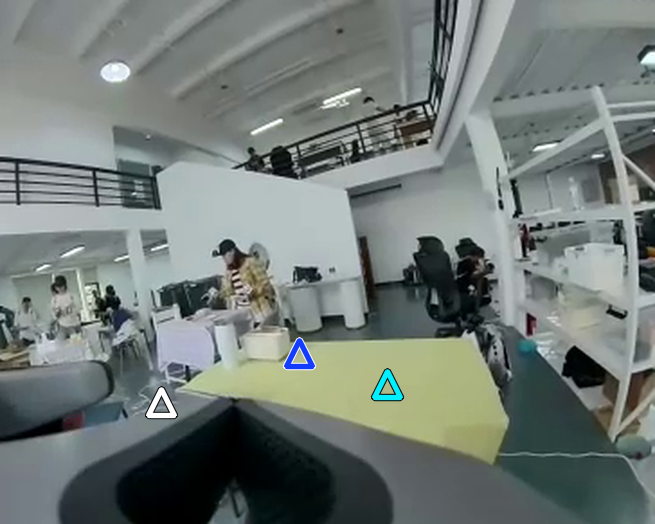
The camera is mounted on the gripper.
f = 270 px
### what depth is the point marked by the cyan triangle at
The camera is 0.93 metres from the point marked by the cyan triangle.

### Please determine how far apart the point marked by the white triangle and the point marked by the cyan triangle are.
About 2.38 metres, straight-line.

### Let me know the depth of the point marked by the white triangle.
The point marked by the white triangle sits about 2.14 metres away.

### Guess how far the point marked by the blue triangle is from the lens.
1.31 metres or so.

